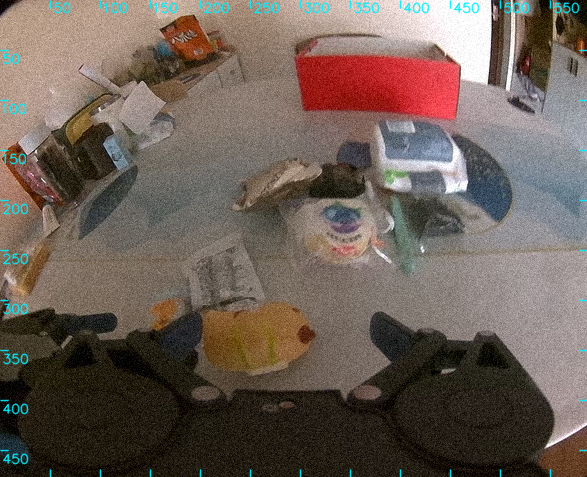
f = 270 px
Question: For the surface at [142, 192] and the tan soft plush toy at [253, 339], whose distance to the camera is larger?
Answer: The farther one is the surface at [142, 192].

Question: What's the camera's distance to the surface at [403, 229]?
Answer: Its depth is about 23.8 centimetres.

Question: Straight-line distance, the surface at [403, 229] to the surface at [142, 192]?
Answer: 37.8 centimetres or so.

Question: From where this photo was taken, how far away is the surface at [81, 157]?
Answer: Looks like 42.0 centimetres.

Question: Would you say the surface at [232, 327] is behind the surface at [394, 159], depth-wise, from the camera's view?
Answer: no

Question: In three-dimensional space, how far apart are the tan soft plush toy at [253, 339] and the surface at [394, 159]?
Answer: Close to 22.1 centimetres.

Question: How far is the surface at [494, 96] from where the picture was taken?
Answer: That's 44.1 centimetres.

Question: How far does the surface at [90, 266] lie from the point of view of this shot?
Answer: About 30.8 centimetres from the camera.

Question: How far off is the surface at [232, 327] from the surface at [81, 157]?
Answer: They're about 52.0 centimetres apart.

